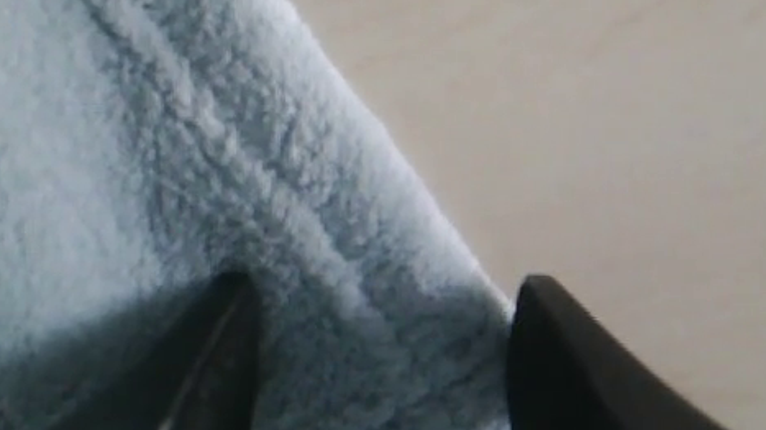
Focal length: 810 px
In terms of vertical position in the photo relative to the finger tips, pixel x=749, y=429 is further down.
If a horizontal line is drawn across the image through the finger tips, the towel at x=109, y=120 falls above it.
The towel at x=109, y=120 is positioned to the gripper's left.
